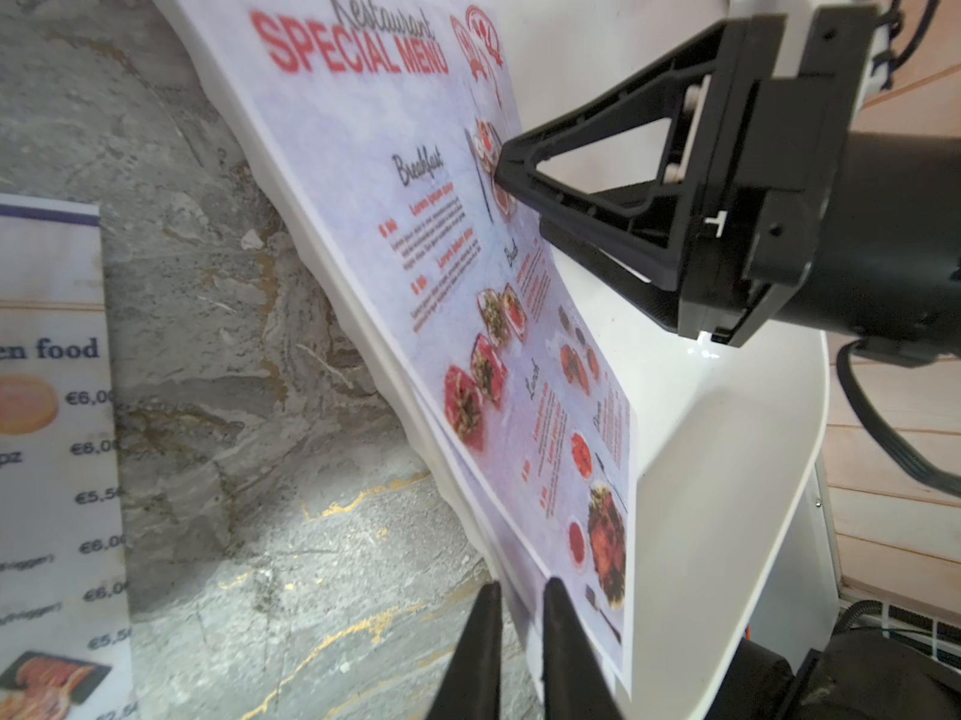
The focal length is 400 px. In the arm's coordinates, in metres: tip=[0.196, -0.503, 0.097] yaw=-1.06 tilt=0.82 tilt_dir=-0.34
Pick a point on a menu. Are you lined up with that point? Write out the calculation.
Menu: pixel (50, 508)
Spot straight below the gripper: (514, 591)
Gap right in the image ≈ -0.090 m
Gap up in the image ≈ 0.018 m
Image right, in the arm's axes = (cos(yaw), sin(yaw)) = (cos(-1.06), sin(-1.06)) = (0.489, -0.872)
Image up, in the arm's axes = (-sin(yaw), cos(yaw)) = (0.872, 0.489)
Move = gap right · image right + gap up · image up = -0.090 · (0.489, -0.872) + 0.018 · (0.872, 0.489) = (-0.028, 0.087) m
Target = tip + move = (0.196, -0.503) + (-0.028, 0.087) = (0.168, -0.416) m
Length of the move = √((-0.028)² + 0.087²) = 0.091 m
Lined up (within 0.02 m)? 0.091 ≥ 0.02, so no
